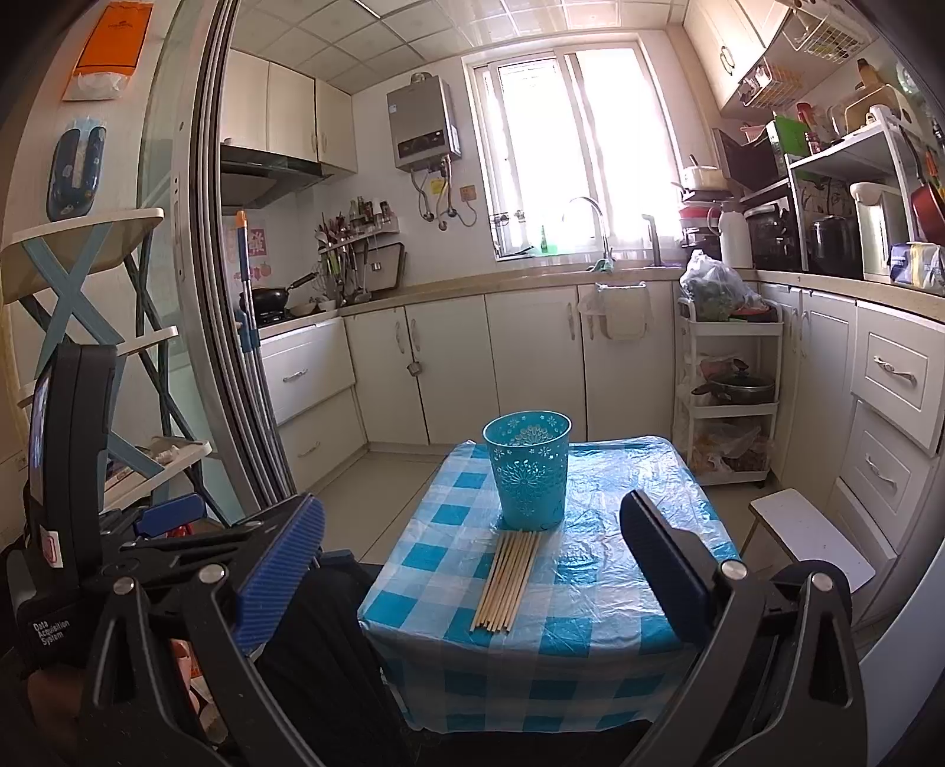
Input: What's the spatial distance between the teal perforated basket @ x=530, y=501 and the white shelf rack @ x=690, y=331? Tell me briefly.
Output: Close to 83.9 centimetres.
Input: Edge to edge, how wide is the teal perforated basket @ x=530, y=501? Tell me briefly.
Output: About 10.7 centimetres, judging by the image.
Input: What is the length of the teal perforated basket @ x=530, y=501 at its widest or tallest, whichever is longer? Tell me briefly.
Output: Roughly 19.3 centimetres.
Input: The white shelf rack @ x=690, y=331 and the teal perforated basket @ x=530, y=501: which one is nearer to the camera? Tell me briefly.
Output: I'd say the teal perforated basket.
